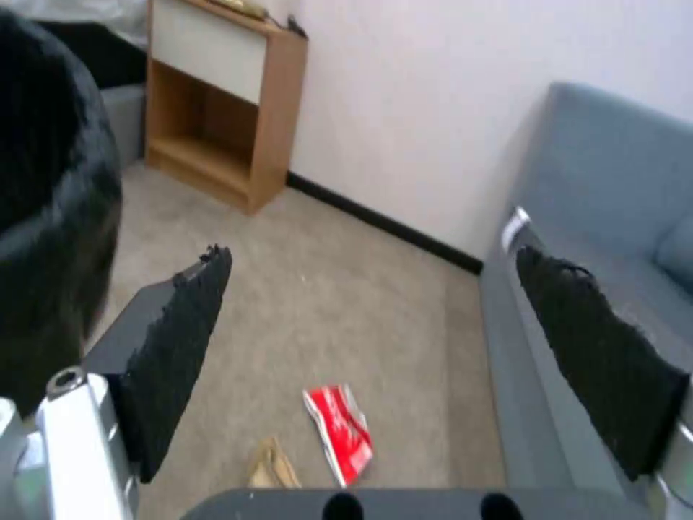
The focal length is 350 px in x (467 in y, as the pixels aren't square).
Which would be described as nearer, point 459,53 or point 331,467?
point 331,467

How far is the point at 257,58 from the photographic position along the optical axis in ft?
3.305

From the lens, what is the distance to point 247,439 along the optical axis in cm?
59.9

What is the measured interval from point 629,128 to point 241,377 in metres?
1.174

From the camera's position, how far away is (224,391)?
0.654m

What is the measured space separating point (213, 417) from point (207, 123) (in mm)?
1087

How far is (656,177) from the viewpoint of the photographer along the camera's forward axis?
3.314 feet

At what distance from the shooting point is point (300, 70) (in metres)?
1.272

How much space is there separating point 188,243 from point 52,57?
67.7cm

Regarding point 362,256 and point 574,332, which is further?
point 362,256

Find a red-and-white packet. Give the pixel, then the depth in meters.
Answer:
(340, 430), 0.645 meters

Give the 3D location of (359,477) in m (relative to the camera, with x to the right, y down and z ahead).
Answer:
(0.020, 0.280, 0.609)

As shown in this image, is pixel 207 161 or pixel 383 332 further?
pixel 207 161

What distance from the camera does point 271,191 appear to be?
1.301 m

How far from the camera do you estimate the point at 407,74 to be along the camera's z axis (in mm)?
1235

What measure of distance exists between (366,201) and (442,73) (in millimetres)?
446

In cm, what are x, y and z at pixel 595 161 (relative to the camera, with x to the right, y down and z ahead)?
(74.4, -22.8, 104.5)

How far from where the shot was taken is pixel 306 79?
4.324ft
